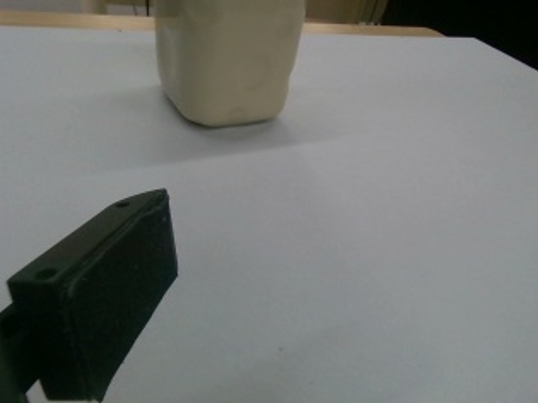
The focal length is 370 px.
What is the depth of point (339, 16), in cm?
188.2
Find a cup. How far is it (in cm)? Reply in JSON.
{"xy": [229, 58], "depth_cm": 22.8}
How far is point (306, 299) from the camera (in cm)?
17.7
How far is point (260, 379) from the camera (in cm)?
14.5
